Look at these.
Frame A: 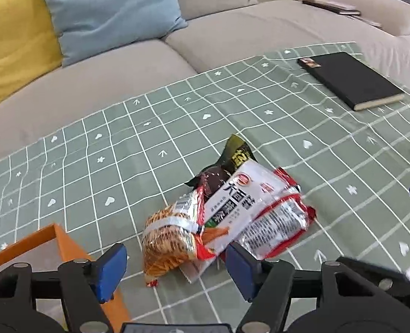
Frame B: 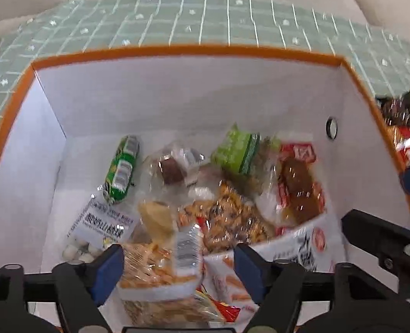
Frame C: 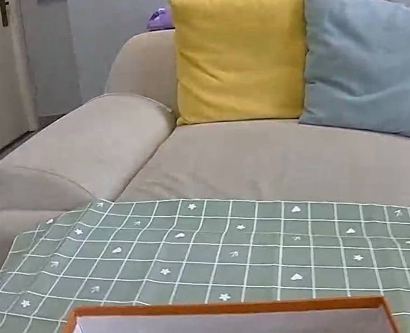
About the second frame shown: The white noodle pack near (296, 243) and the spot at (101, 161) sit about 21 cm from each other.
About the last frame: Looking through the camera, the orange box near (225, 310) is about 34 cm away.
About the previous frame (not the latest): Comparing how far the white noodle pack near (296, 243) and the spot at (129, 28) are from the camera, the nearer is the white noodle pack near (296, 243).
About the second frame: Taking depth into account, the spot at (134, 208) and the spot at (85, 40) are 34 cm apart.
